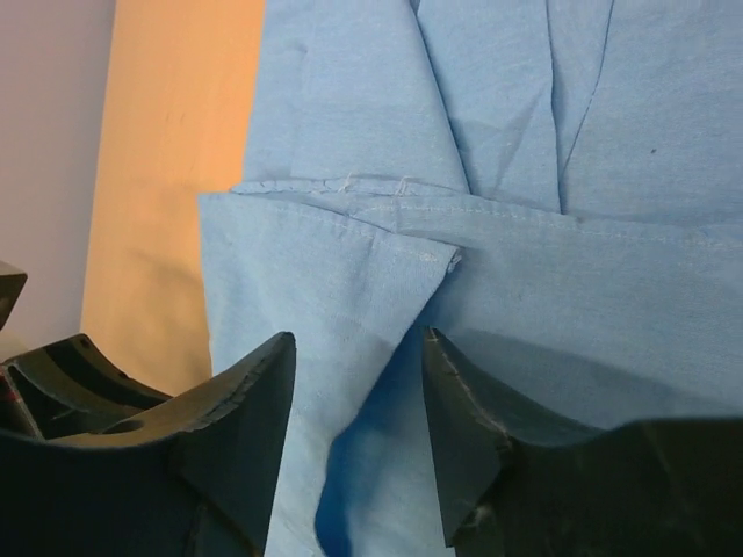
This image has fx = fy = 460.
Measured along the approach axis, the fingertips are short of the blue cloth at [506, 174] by 4.9 cm.
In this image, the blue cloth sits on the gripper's right.
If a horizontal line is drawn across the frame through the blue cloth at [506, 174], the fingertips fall below it.
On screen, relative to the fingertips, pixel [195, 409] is lower.
